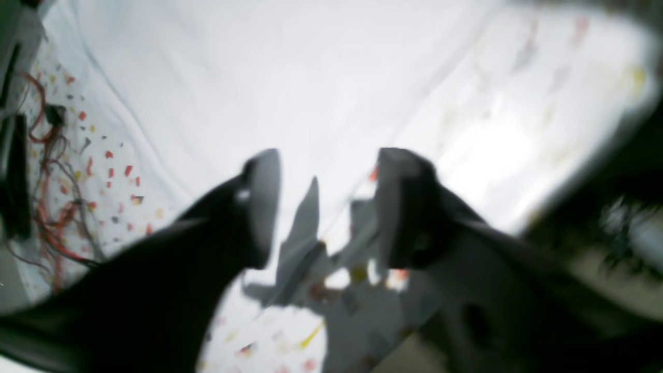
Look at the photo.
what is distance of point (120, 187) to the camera 286mm
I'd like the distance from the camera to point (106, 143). 292mm
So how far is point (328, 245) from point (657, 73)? 186mm
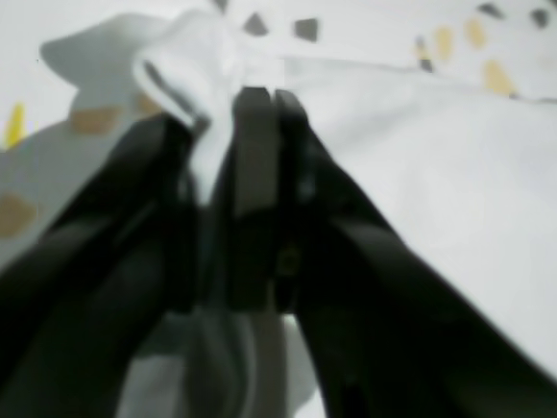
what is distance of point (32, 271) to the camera 64mm
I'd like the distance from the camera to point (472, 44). 153mm
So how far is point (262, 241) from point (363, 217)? 21mm
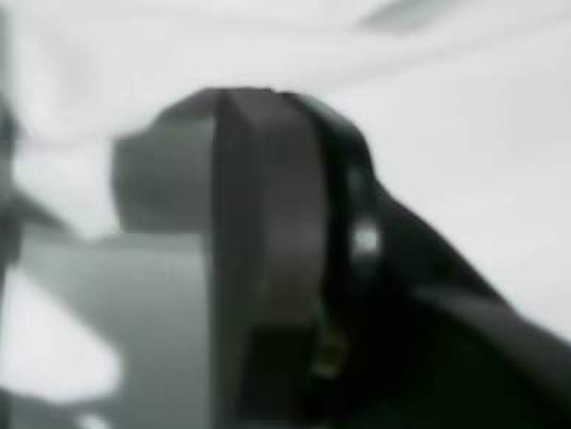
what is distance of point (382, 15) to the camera 140mm
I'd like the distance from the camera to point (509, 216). 142mm
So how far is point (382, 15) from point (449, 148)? 25mm
